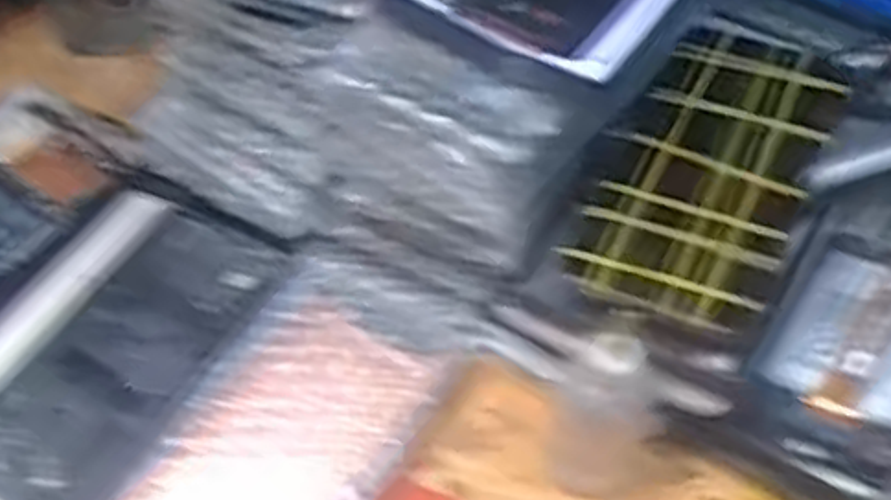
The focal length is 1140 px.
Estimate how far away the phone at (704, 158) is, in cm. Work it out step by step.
Edges: (757, 34), (645, 311)
True size across the view: about 12.5 cm
Size in pixels = sqrt((757 - 645)^2 + (311 - 34)^2) = 299 px
Distance from the camera = focal length * true size / size in pixels = 1140 * 12.5 / 299 = 47.7 cm
